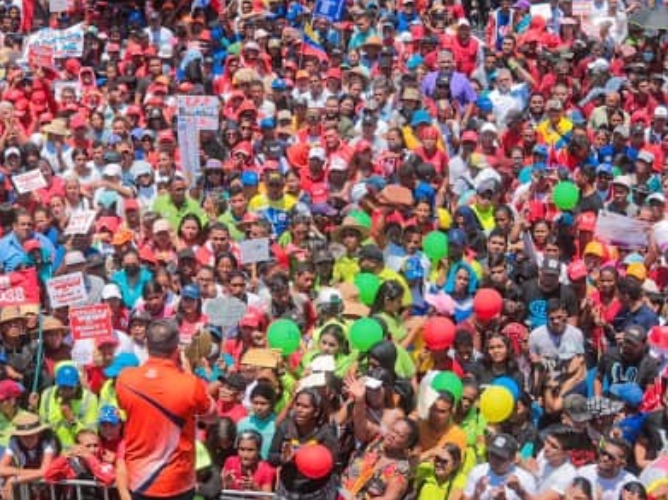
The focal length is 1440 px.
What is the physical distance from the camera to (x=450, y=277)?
11131mm

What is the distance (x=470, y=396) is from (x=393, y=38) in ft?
34.2

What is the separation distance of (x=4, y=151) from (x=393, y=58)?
18.3ft

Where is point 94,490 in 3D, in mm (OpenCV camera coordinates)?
(-1329, 1336, 7966)

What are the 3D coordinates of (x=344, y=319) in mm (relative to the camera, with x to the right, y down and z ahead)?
(67, 483, 10008)

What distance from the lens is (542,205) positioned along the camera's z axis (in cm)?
1224

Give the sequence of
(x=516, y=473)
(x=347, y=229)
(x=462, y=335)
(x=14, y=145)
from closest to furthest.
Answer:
(x=516, y=473) < (x=462, y=335) < (x=347, y=229) < (x=14, y=145)

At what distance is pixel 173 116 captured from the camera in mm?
14830

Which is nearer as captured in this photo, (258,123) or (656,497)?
(656,497)

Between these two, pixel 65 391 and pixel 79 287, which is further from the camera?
pixel 79 287

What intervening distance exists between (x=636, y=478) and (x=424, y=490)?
3.73 feet

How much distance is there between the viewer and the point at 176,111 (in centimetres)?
1392

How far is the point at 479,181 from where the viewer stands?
42.3 ft

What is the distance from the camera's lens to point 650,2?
20.8 m

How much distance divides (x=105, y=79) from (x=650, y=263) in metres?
8.44

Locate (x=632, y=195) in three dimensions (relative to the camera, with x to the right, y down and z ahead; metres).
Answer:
(2.61, -0.48, 12.78)

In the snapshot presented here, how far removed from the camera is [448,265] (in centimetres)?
1124

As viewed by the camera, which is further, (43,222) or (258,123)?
(258,123)

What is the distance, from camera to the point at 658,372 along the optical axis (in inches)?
375

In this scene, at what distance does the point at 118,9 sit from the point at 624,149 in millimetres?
9432

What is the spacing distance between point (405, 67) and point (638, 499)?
10574mm

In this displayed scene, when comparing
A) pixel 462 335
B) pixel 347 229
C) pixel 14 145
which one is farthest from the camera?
pixel 14 145

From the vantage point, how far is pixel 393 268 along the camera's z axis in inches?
439
